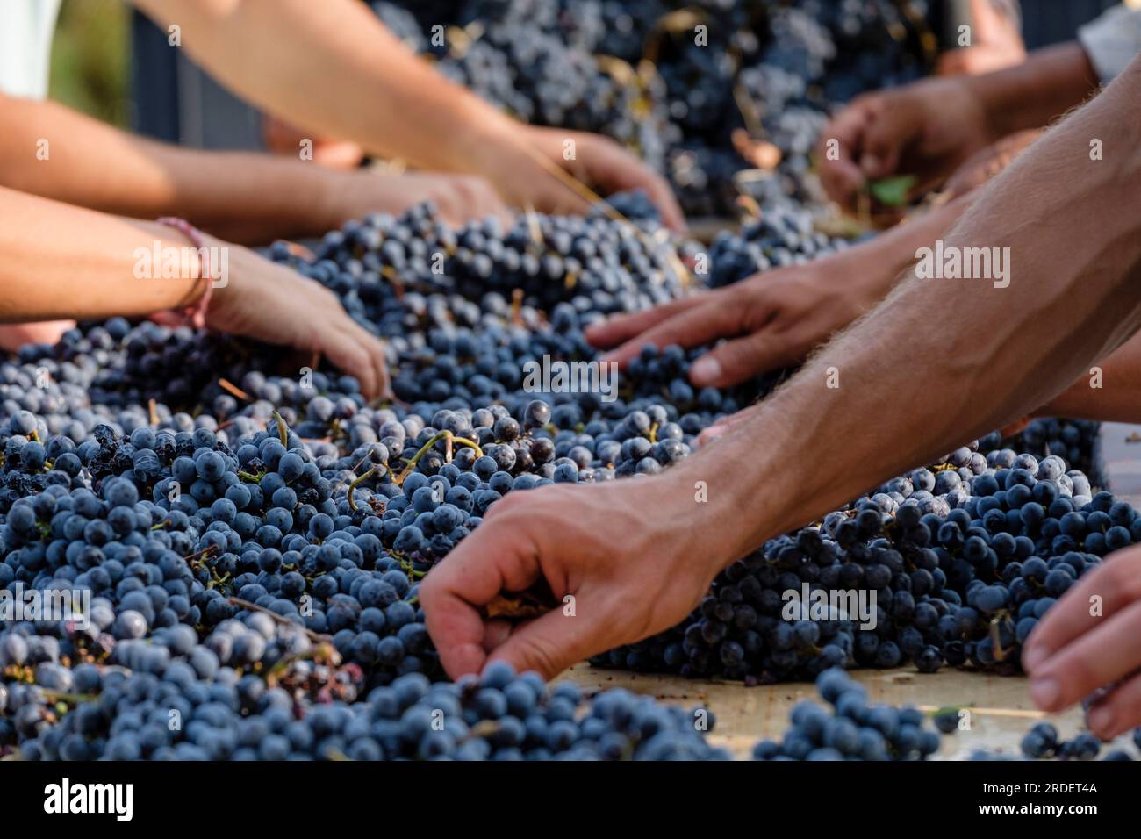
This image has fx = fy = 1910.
Work out how far the pink beaded bracelet at x=204, y=274 is from the camera's viewpoint.
a. 43 inches
b. 9 inches
c. 20 inches
a.
